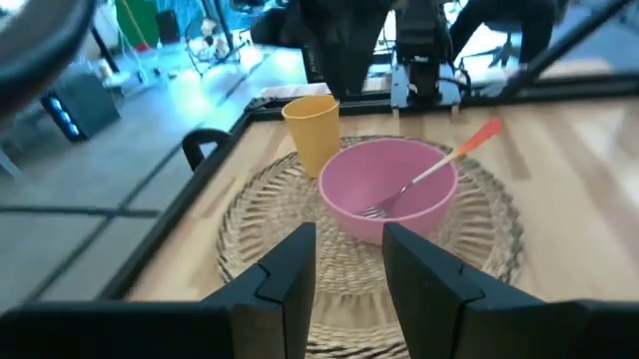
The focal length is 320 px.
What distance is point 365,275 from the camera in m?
0.349

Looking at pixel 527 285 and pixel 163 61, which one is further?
pixel 163 61

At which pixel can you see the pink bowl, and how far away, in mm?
(392, 195), 421 mm

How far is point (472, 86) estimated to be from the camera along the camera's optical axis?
0.629 m

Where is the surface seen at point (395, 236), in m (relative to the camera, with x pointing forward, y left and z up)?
(0.092, -0.021, -0.016)

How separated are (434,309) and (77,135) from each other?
3.824 meters

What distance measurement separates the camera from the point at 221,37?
4.238m

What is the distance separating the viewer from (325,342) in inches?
11.81

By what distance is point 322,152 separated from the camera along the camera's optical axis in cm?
47.3

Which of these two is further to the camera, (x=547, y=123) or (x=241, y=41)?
(x=241, y=41)

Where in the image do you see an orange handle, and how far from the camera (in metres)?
[483,134], 0.359 metres

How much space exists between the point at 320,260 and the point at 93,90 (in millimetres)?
3690

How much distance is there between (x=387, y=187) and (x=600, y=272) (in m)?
0.232

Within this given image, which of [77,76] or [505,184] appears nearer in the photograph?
[505,184]

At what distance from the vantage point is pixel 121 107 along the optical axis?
3.676 m

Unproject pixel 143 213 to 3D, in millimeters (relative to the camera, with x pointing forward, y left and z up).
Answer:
(1974, 1096, -193)

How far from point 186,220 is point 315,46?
1.123ft

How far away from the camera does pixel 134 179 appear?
233.3 cm

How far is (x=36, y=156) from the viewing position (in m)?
2.967
